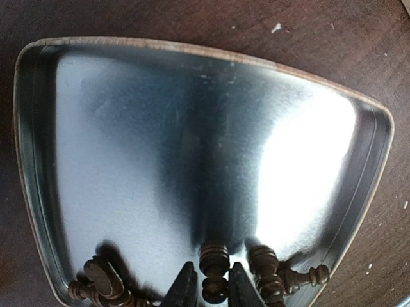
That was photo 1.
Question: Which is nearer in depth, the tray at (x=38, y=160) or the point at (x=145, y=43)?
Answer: the point at (x=145, y=43)

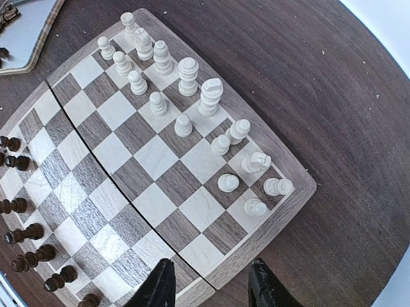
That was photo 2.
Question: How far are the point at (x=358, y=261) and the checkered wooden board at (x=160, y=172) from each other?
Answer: approximately 10.8 inches

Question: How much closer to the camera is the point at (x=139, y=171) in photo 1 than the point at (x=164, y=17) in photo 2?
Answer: 6.0 inches

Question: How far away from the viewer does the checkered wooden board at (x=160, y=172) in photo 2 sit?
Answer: approximately 7.4 inches

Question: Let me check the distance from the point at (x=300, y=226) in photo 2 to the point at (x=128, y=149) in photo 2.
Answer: approximately 7.7 inches

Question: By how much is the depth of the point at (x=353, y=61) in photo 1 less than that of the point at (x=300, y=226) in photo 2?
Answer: 5.5 inches

